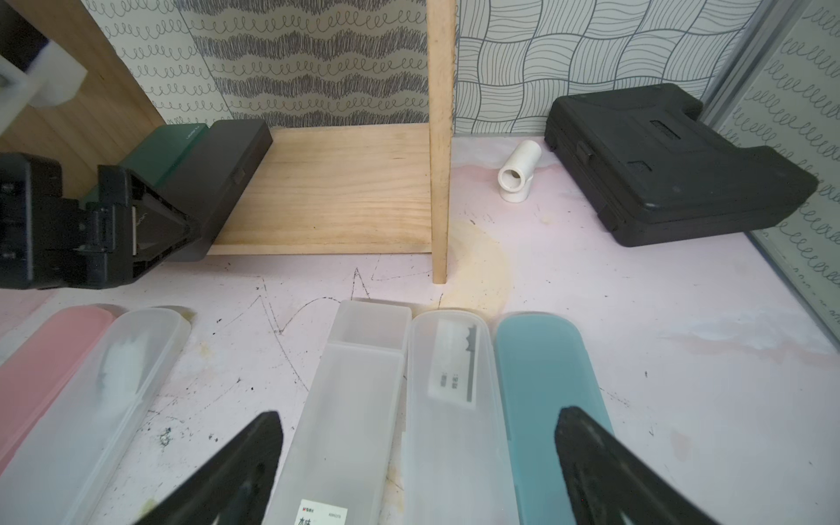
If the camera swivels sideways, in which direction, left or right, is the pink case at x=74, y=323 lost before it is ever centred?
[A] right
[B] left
[A]
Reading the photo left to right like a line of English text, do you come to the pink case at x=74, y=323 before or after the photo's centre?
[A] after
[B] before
[B]
